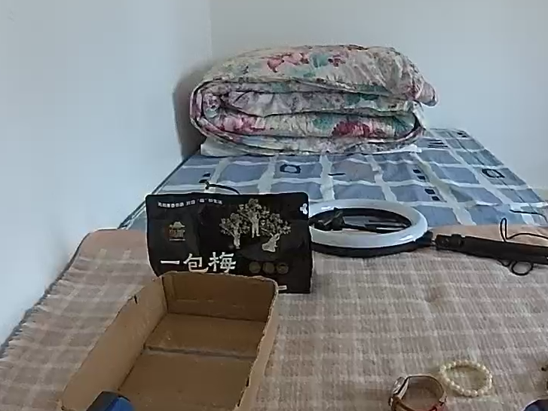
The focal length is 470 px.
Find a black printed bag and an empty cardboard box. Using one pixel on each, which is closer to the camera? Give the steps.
Black printed bag: pixel (230, 249), depth ≈ 63.6 cm
Empty cardboard box: pixel (185, 380), depth ≈ 48.5 cm
Depths: 48.5 < 63.6
Closer: empty cardboard box
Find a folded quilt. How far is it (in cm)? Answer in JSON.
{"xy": [312, 102], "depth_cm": 132.0}
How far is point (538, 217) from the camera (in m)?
0.95
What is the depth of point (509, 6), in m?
1.56
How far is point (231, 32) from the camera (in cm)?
162.6
